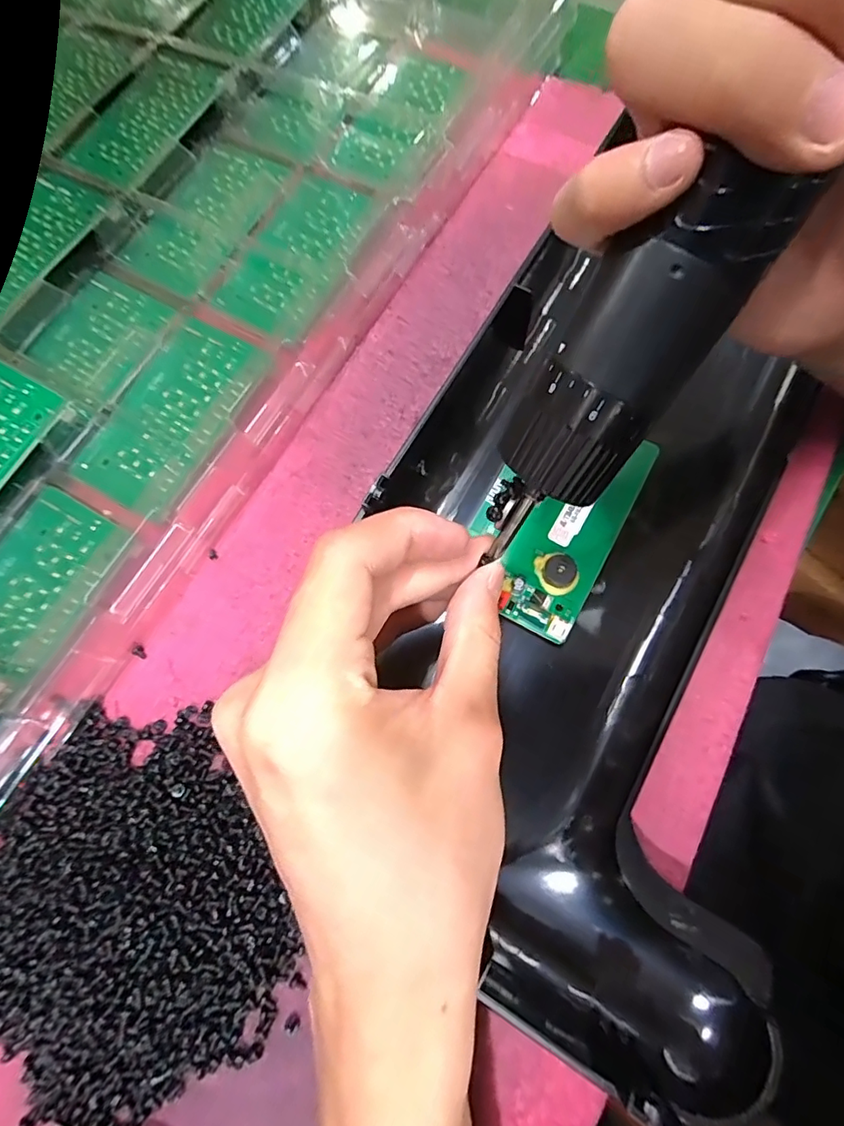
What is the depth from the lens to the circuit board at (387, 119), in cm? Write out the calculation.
Opposite edges: (425, 57), (363, 181)
Actual size across the line of sight ≈ 8.6 cm
Size in pixels = √((425 - 363)² + (181 - 57)²) = 139 px
Focal length ≈ 520 px
Distance = focal length × actual size / size in pixels = 520 × 8.6 / 139 = 32.2 cm
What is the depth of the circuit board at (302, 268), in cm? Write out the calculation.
Opposite edges: (342, 185), (249, 325)
Actual size across the line of sight ≈ 9.5 cm
Size in pixels = √((342 - 249)² + (325 - 185)²) = 168 px
Distance = focal length × actual size / size in pixels = 520 × 9.5 / 168 = 29.4 cm
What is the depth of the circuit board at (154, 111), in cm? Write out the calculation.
Opposite edges: (199, 60), (94, 174)
Actual size across the line of sight ≈ 9.8 cm
Size in pixels = √((199 - 94)² + (174 - 60)²) = 155 px
Distance = focal length × actual size / size in pixels = 520 × 9.8 / 155 = 32.9 cm
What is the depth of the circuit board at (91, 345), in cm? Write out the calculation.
Opposite edges: (138, 289), (60, 383)
Actual size across the line of sight ≈ 6.8 cm
Size in pixels = √((138 - 60)² + (383 - 289)²) = 122 px
Distance = focal length × actual size / size in pixels = 520 × 6.8 / 122 = 29.0 cm
